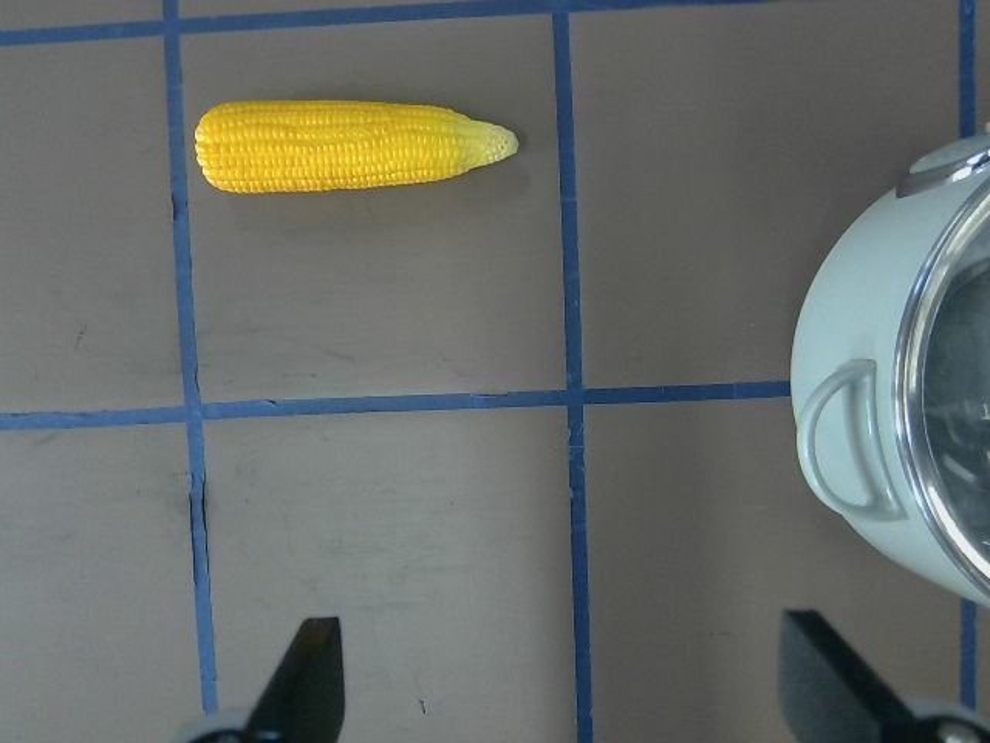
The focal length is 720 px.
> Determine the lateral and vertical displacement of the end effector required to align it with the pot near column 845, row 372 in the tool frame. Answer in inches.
right 5.7, up 1.6
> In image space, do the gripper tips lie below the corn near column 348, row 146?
yes
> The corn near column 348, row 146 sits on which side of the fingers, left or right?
left
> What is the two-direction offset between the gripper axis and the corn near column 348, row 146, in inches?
left 3.8, up 6.2
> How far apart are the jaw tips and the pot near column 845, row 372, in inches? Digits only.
9.0
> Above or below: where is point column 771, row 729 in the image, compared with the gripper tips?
below
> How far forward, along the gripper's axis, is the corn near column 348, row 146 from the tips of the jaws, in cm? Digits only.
25.5
